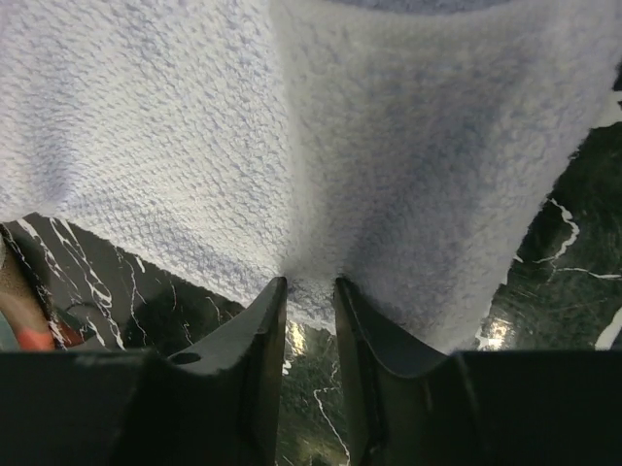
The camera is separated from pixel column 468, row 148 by 9.7 centimetres.
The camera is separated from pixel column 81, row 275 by 27.9 centimetres.
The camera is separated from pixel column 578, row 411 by 3.1 centimetres.
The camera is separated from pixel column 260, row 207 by 13.4 centimetres.
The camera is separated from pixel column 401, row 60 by 9.1 centimetres.
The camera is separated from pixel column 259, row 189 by 13.1 centimetres.
